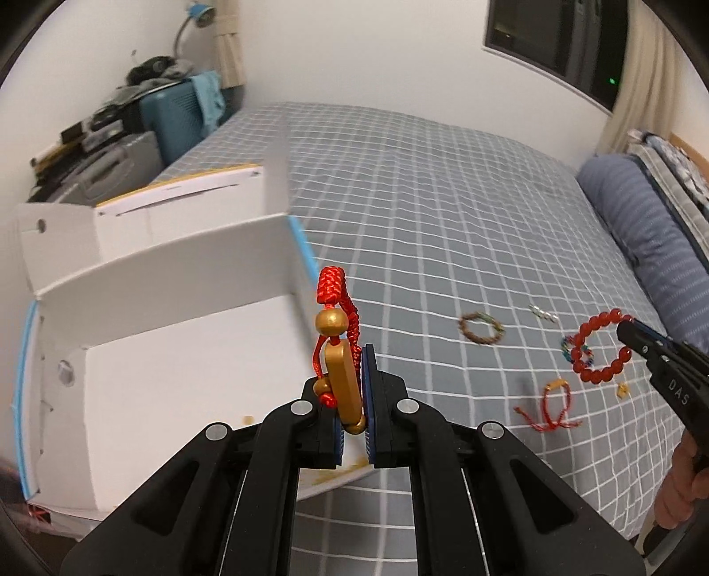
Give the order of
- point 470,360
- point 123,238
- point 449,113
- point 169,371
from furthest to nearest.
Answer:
point 449,113, point 123,238, point 470,360, point 169,371

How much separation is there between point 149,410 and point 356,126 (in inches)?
37.01

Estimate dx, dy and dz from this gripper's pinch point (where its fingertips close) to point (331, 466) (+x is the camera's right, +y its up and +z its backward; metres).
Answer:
(-0.006, -0.014, 0.067)

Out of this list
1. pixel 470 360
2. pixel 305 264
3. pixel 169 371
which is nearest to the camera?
pixel 305 264

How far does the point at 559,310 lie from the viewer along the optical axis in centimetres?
37.1

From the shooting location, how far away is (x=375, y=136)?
30.76 inches

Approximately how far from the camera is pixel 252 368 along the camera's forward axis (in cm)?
27.0

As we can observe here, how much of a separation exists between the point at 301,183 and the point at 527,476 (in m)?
0.622

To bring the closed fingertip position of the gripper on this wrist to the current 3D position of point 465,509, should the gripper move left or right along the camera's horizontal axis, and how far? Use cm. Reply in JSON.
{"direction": "right", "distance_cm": 2.3}

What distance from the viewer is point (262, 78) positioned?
85.0 centimetres

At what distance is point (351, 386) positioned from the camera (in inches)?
3.06

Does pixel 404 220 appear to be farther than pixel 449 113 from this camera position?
No

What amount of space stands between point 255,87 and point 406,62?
643 millimetres

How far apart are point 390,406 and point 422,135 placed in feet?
3.182

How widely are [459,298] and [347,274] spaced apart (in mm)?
164

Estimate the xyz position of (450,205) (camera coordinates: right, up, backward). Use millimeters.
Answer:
(220, 193, -564)

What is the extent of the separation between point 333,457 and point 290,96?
1239mm

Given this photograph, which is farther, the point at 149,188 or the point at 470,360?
the point at 149,188

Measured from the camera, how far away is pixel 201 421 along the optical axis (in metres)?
0.224

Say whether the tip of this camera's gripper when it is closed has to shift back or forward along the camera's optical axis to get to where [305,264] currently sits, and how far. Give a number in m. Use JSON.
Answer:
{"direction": "forward", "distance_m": 0.093}

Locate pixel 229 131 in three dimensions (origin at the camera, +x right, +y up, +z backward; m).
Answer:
(-0.434, 0.565, -0.773)

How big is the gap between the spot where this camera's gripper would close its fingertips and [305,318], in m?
0.193

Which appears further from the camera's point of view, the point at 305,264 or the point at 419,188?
the point at 419,188

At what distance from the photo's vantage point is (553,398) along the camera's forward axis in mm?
260

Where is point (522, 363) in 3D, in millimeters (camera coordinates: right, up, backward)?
(220, -94, -296)

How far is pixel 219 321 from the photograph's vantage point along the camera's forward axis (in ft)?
0.988

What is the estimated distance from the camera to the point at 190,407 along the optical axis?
230 millimetres
